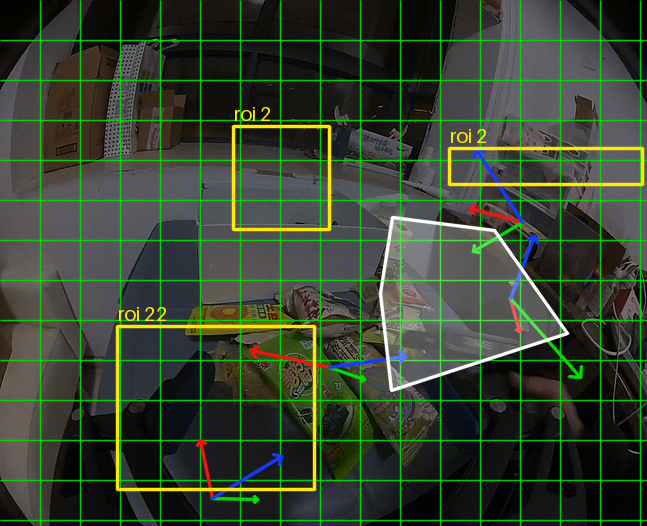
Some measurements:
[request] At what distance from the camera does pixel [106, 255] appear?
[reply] Roughly 18.6 inches.
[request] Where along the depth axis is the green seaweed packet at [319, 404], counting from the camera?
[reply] Roughly 8.0 inches.
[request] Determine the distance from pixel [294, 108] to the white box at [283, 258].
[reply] Roughly 36.3 inches.
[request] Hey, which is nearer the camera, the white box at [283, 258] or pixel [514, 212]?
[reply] The white box at [283, 258].
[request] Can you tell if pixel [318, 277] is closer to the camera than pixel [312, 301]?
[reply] No.
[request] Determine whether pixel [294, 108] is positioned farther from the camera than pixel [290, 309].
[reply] Yes.
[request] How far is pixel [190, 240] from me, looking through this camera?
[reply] Roughly 17.7 inches.
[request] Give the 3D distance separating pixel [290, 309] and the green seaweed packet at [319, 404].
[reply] Roughly 5.9 inches.
